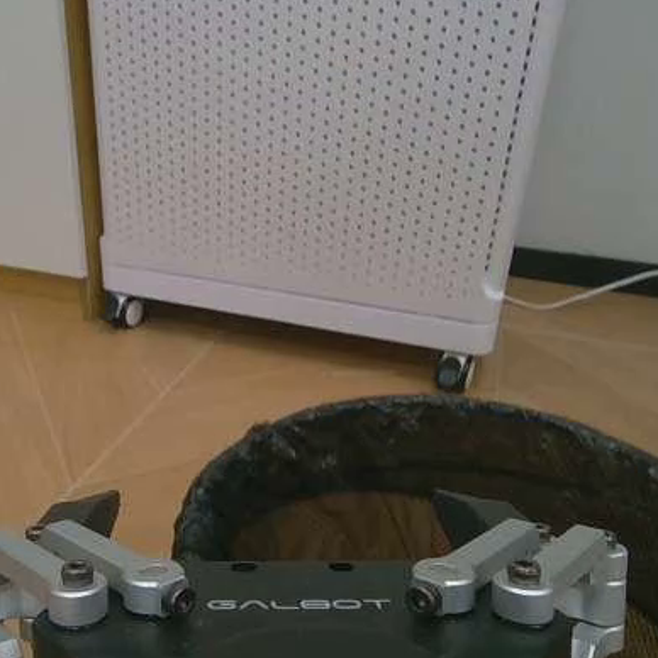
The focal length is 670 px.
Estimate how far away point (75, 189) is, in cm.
93.9
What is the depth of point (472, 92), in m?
0.720
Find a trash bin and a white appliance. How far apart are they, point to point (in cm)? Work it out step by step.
Trash bin: at (336, 480), depth ≈ 34.5 cm
White appliance: at (317, 102), depth ≈ 78.2 cm
Gap across the image ≈ 36.0 cm
Depth gap = 78.2 − 34.5 = 43.7 cm
Straight-line distance = √(gap across the image² + depth gap²) = √(36.0² + 43.7²) = 56.6 cm
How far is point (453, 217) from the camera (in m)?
0.783
